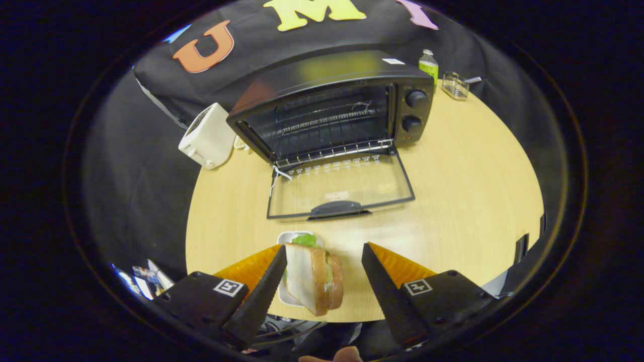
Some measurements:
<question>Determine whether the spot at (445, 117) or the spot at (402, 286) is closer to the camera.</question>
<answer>The spot at (402, 286).</answer>
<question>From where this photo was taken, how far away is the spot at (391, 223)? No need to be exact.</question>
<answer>Approximately 25cm.</answer>
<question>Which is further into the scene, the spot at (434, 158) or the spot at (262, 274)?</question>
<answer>The spot at (434, 158).</answer>
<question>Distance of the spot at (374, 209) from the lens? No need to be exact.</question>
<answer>Approximately 26cm.</answer>
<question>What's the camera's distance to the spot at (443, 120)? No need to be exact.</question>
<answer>Approximately 33cm.</answer>
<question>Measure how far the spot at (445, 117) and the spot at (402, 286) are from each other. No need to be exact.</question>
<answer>Approximately 49cm.</answer>
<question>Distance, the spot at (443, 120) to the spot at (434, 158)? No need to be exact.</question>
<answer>Approximately 17cm.</answer>
